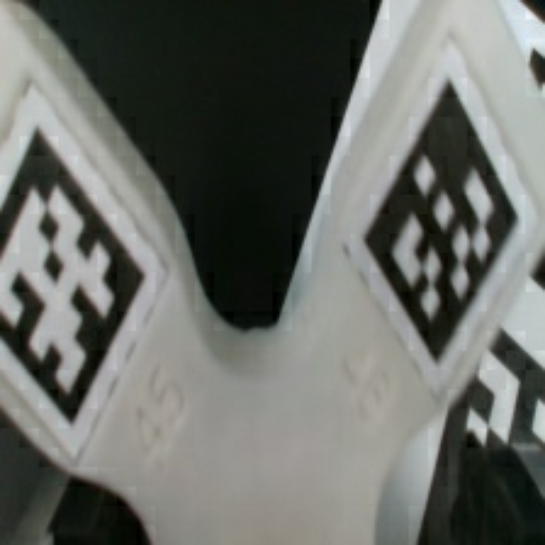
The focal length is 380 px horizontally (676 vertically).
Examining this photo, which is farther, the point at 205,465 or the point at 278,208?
the point at 278,208

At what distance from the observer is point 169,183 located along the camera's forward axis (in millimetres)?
125

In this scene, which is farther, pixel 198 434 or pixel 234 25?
pixel 234 25

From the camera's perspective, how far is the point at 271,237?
4.88 inches

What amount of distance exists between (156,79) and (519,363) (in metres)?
0.129

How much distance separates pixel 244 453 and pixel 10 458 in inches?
3.32

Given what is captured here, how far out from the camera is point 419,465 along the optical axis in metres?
0.114

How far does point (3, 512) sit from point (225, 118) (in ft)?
0.302

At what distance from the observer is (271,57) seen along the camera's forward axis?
0.436 ft

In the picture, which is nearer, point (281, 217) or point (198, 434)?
point (198, 434)

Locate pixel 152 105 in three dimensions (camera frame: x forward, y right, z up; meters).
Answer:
(0.129, -0.042, 0.031)

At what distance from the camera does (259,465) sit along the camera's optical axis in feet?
0.215

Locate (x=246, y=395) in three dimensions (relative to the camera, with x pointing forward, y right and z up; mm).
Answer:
(64, -5, -12)

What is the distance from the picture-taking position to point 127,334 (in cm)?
5.9

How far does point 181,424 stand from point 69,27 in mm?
106

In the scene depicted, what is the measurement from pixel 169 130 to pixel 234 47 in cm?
2.8

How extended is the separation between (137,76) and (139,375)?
87 millimetres

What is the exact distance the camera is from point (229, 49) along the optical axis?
0.133 m

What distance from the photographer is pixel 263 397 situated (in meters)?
0.064

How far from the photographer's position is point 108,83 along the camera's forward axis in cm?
12.9

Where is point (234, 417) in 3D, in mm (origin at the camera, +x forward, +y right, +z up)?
(64, -7, -14)
